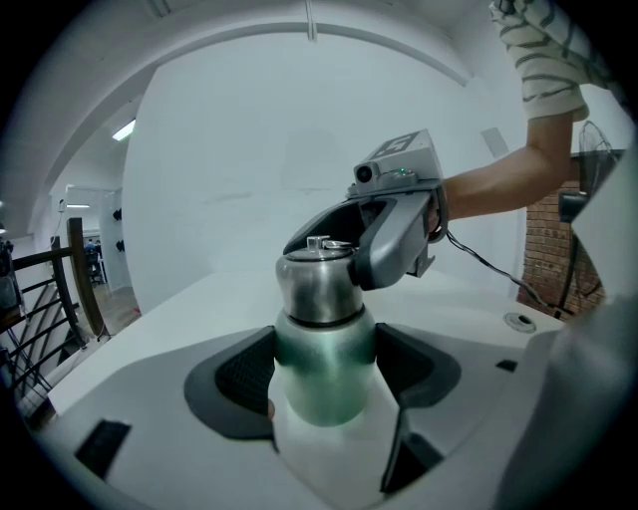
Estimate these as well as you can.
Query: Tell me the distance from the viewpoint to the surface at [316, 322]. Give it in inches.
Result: about 3.3 inches
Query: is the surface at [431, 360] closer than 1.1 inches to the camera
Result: no
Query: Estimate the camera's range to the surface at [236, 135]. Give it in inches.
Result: about 17.7 inches
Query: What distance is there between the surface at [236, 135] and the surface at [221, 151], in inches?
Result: about 3.4 inches
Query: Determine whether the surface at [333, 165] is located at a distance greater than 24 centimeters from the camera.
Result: yes
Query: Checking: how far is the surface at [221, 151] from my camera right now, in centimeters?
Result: about 45.3 centimeters
